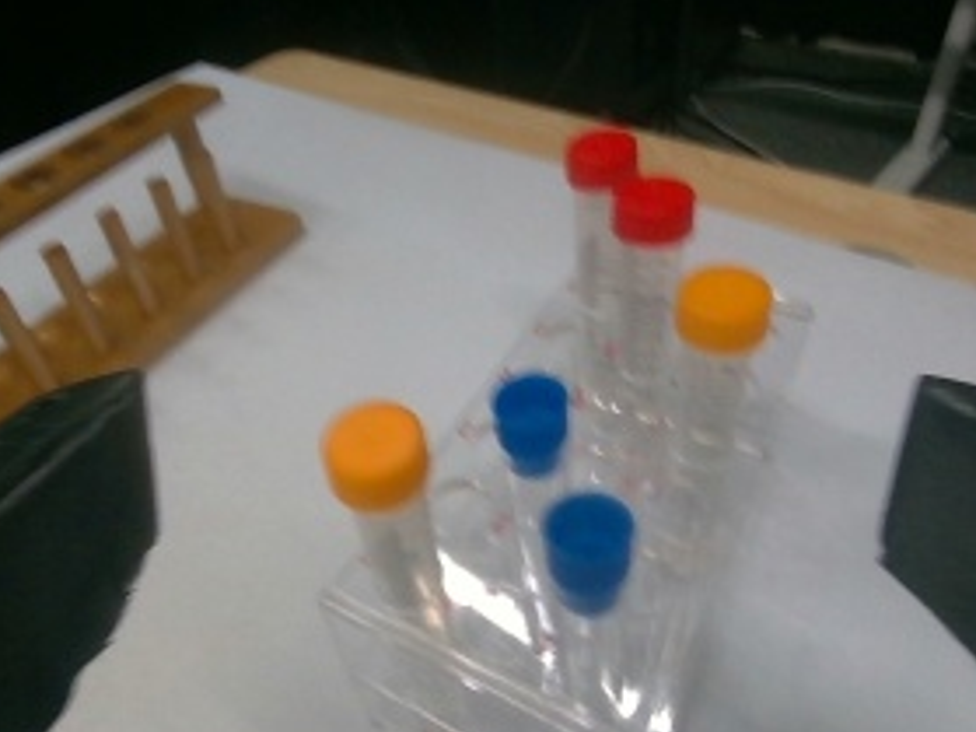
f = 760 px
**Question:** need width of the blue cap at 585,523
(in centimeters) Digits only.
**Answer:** 1.4

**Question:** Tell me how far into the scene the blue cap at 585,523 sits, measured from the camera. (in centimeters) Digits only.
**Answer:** 13.5

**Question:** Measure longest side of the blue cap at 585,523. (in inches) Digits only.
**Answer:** 0.9

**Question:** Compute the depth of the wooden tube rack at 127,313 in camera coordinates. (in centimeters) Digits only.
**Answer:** 37.4

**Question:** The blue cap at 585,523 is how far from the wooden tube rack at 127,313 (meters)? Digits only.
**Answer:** 0.303

